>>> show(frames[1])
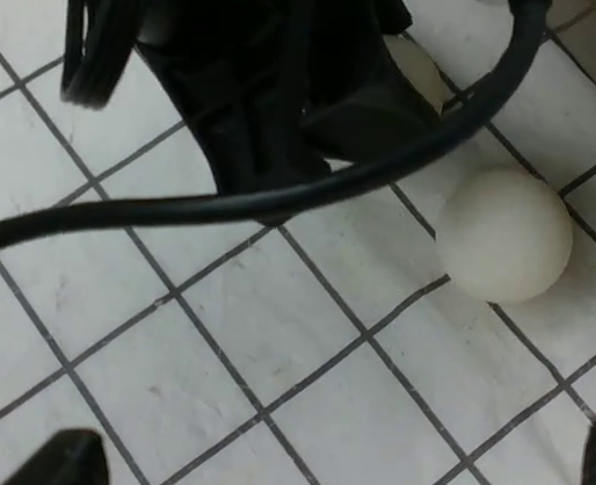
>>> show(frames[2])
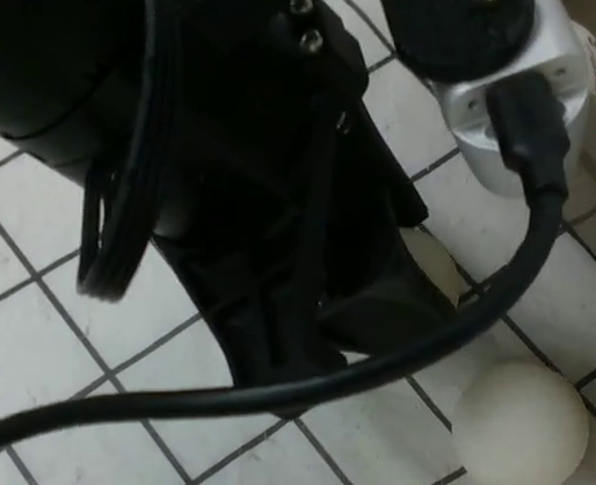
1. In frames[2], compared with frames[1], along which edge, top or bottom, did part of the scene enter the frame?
top
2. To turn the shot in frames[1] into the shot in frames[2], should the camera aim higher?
yes
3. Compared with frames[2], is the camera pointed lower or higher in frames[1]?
lower
